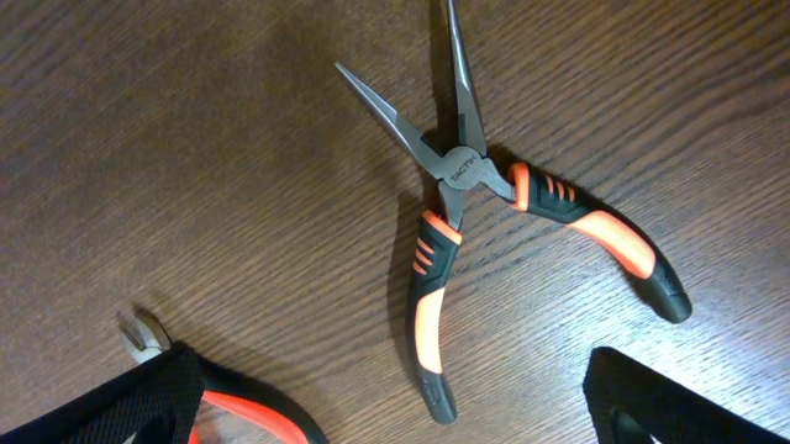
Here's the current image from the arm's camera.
As shown by the wrist cam, the gripper reaches the pliers at x=536, y=191 in aim by moving up.
The distance from the camera to the pliers at x=536, y=191 comes out to 146 mm.
The horizontal offset in the image from the tool tip to the pliers at x=536, y=191 is 53 mm to the right.
